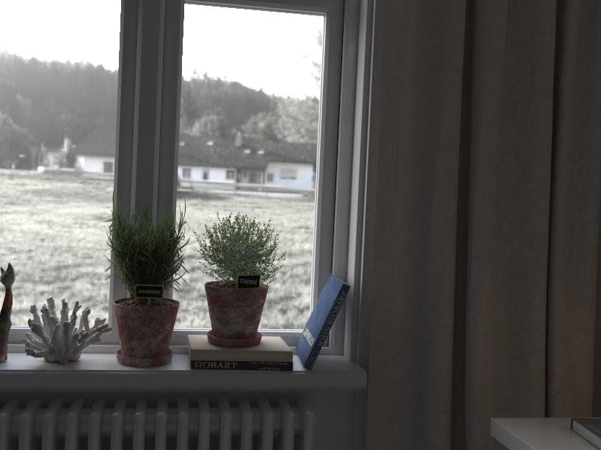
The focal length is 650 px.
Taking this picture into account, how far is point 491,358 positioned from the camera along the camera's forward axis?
5.02ft

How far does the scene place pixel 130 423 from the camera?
4.74 feet

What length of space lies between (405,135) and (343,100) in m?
0.23

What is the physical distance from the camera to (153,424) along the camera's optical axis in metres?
1.45

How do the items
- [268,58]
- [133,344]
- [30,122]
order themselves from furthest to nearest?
[268,58], [30,122], [133,344]

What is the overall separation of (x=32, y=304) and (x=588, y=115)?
144 centimetres

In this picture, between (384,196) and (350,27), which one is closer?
(384,196)

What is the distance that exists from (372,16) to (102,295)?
97 centimetres

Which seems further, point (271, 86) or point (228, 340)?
point (271, 86)

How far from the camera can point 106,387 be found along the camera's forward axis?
143 cm

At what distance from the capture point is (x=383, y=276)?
154cm

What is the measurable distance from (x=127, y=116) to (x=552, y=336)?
1153 mm

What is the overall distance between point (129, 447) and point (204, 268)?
0.46 metres

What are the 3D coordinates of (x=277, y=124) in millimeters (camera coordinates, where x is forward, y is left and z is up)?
(1691, 59, 261)

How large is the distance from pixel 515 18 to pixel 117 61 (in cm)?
98

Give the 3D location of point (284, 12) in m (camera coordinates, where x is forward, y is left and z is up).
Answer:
(1.68, 0.04, 0.55)

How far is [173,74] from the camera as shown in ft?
5.28

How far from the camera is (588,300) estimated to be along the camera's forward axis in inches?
62.6

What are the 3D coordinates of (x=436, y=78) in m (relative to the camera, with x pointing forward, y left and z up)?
(1.53, -0.32, 0.34)

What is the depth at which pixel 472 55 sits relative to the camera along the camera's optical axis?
5.06 ft

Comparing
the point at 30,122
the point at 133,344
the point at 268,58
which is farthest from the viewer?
the point at 268,58

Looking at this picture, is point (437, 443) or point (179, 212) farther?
point (179, 212)

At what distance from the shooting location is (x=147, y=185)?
1.59 meters
